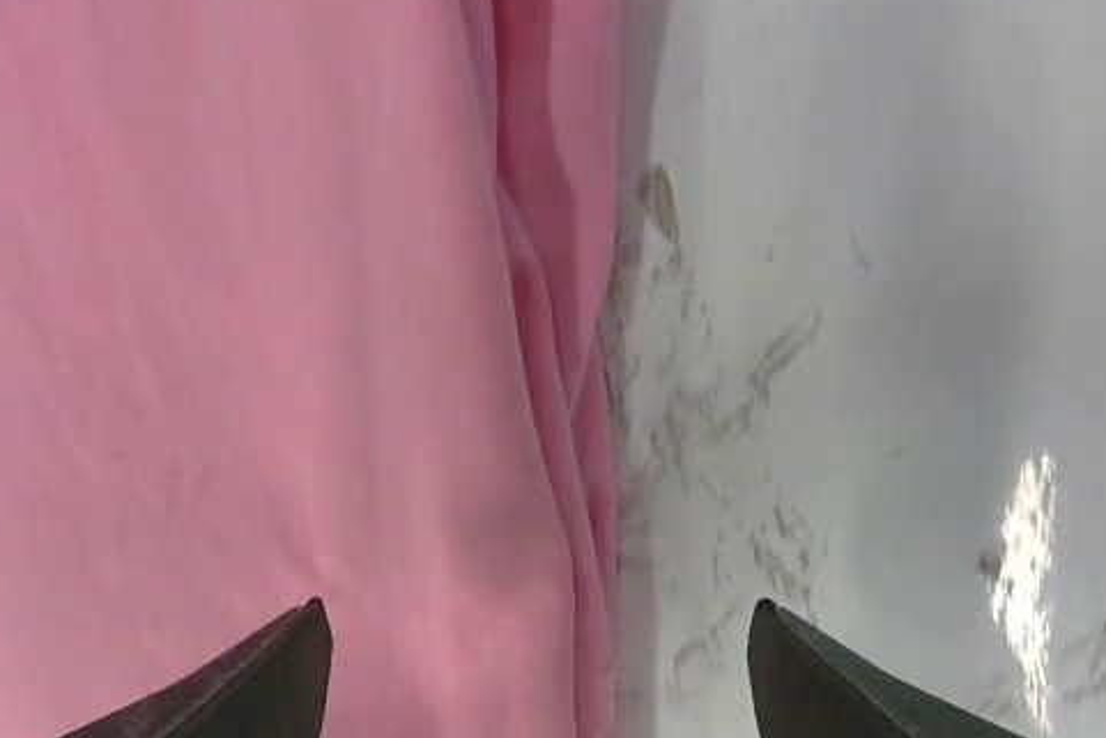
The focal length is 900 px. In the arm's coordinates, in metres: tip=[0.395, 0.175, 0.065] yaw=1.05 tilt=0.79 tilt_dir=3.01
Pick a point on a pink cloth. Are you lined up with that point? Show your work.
Pink cloth: at (212, 247)
Spot straight below the gripper: (602, 579)
Gap right in the image ≈ -0.086 m
Gap up in the image ≈ 0.070 m
Image right, in the arm's axes = (cos(yaw), sin(yaw)) = (cos(1.05), sin(1.05)) = (0.498, 0.867)
Image up, in the arm's axes = (-sin(yaw), cos(yaw)) = (-0.867, 0.498)
Move = gap right × image right + gap up × image up = -0.086 × (0.498, 0.867) + 0.070 × (-0.867, 0.498) = (-0.104, -0.040) m
New position = tip + move = (0.395, 0.175) + (-0.104, -0.040) = (0.291, 0.135) m
Distance to move = √((-0.104)² + (-0.040)²) = 0.111 m
Lined up (within 0.02 m)? 0.111 ≥ 0.02, so no
